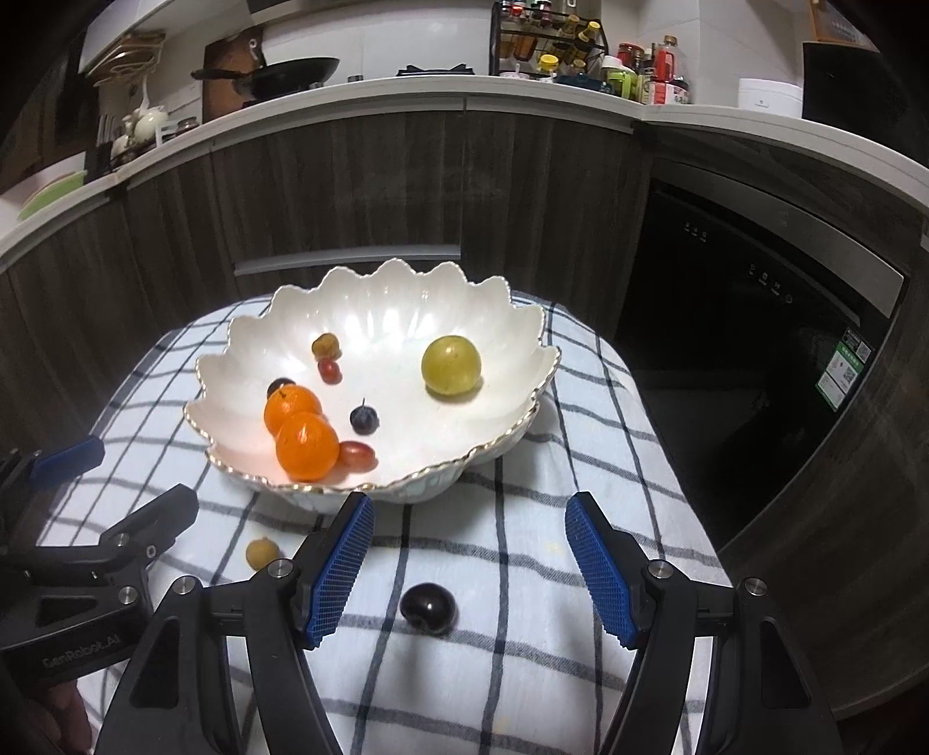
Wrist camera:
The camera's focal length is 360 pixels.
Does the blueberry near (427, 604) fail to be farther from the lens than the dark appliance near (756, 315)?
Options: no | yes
yes
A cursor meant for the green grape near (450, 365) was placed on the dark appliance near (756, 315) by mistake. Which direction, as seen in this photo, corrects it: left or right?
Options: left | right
left
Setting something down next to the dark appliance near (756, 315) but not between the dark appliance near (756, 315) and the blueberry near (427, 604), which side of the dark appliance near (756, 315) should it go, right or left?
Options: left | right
right
